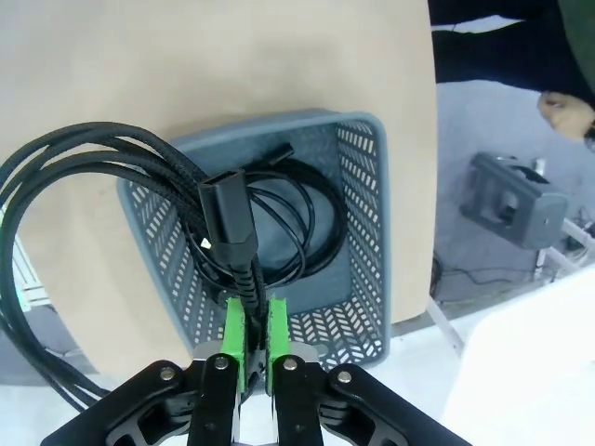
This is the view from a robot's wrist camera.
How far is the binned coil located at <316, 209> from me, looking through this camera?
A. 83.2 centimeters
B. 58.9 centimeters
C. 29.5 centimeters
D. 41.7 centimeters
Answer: D
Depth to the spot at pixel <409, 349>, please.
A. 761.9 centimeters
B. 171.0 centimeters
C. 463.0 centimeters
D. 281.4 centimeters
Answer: B
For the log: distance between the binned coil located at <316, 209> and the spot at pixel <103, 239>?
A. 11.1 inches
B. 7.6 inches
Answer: A
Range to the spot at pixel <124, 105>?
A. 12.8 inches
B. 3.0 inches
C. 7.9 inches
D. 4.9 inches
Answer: A
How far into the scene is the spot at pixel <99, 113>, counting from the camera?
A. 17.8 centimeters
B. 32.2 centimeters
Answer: B
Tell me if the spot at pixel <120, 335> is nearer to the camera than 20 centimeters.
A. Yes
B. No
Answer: B
